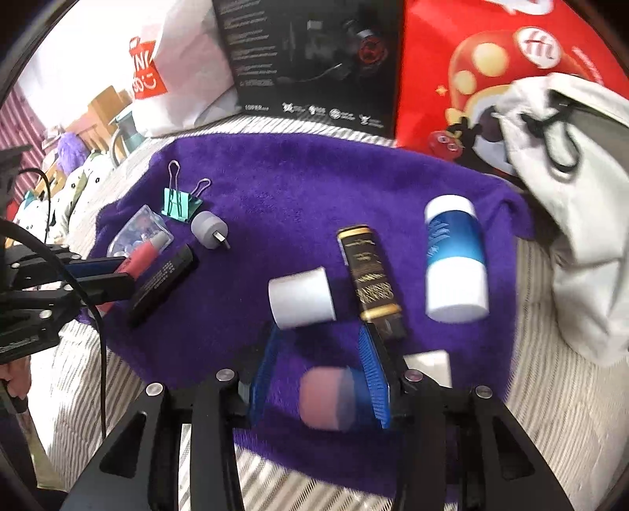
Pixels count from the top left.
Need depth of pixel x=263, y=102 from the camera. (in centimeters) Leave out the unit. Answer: 25.1
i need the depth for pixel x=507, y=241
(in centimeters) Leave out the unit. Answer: 12.0
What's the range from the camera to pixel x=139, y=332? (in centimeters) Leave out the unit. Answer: 14.5
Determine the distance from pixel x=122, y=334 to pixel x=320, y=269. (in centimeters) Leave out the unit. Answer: 17.2
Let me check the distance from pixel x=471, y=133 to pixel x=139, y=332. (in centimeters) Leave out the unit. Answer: 31.4
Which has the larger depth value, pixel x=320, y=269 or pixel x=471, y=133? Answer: pixel x=471, y=133
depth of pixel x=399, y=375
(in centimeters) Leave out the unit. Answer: 7.6
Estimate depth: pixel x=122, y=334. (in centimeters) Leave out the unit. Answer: 14.3
